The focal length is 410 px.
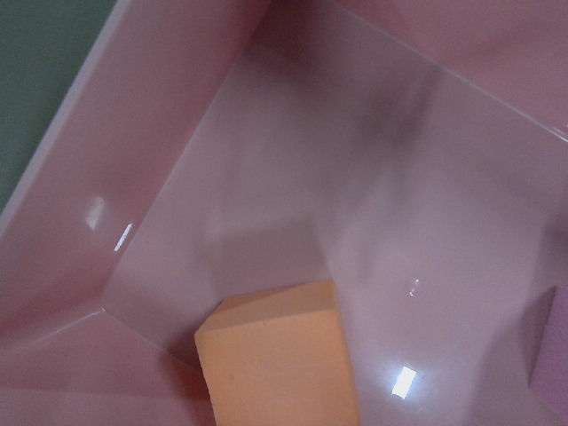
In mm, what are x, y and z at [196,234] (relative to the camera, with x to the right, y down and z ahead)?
(-51, 12, 241)

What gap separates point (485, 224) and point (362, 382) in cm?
11.3

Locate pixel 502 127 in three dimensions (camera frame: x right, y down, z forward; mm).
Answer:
(118, -47, 222)

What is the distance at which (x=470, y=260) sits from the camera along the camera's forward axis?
227 mm

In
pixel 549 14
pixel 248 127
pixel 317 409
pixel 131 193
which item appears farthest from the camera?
pixel 248 127

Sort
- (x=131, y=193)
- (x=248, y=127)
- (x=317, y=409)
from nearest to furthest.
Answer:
(x=317, y=409) < (x=131, y=193) < (x=248, y=127)

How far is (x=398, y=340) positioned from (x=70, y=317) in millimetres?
181

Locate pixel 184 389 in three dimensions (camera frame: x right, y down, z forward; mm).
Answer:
(-54, 95, 224)

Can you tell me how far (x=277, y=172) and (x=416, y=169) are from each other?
0.077 m

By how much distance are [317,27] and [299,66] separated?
2.3 cm

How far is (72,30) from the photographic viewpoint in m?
0.242

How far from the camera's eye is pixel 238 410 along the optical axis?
0.179 metres

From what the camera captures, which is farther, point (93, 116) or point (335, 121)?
point (335, 121)

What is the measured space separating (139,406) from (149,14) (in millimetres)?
172

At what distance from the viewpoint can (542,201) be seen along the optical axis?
0.729ft

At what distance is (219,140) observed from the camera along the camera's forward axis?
0.237 meters

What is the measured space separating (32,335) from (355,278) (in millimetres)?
165

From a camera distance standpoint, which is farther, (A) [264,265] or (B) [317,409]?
(A) [264,265]

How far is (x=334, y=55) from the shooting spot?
229 mm

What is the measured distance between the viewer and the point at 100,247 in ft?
0.706

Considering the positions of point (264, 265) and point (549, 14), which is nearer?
point (549, 14)

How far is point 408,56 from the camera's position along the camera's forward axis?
225mm

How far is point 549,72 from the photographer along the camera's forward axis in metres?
0.179
